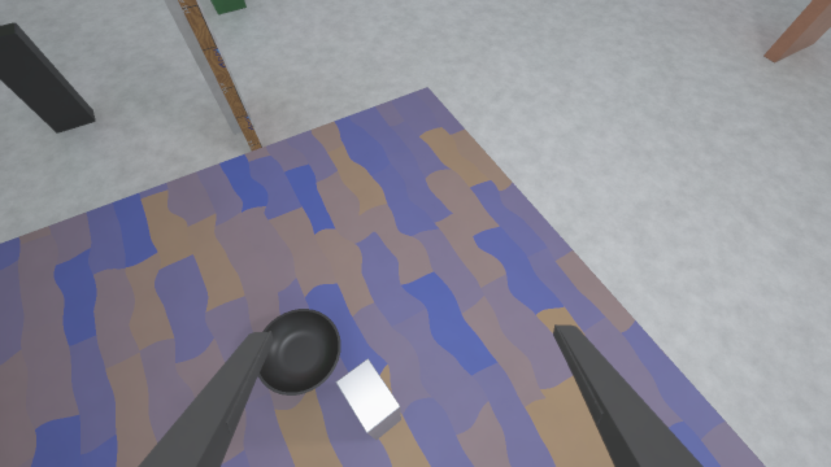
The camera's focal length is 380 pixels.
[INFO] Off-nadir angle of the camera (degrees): 31
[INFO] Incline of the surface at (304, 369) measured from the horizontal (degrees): 2
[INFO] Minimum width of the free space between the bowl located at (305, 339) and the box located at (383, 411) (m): 0.033
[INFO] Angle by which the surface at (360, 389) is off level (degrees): 0
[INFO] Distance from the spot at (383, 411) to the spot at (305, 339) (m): 0.181
